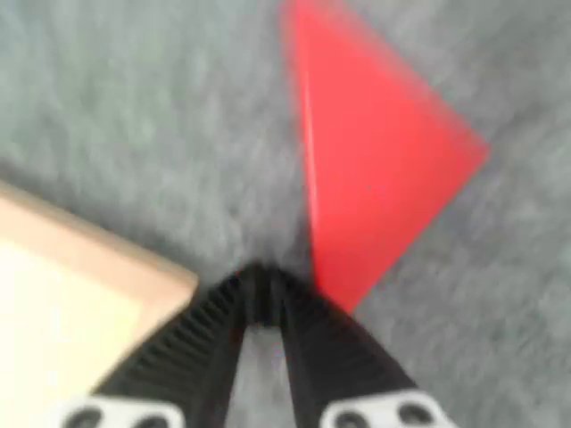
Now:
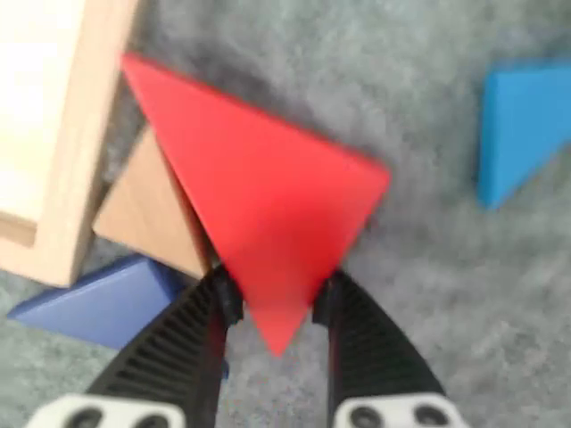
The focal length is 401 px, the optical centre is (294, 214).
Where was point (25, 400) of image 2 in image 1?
out of view
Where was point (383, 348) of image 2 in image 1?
on the gripper
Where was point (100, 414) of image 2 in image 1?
on the gripper
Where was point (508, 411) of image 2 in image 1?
out of view
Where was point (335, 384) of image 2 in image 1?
on the gripper
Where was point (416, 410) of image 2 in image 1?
on the gripper
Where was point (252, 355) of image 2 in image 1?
out of view
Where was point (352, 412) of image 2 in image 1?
on the gripper
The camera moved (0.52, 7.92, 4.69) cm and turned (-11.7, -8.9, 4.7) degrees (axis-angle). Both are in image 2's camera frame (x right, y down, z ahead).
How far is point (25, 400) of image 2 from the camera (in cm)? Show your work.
Same point in image 1: out of view, so can't triangulate
Depth by eye ≈ 14.3 cm
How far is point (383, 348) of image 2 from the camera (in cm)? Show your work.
Same point in image 1: it moves with the camera, so can't triangulate
Depth by eye ≈ 9.1 cm
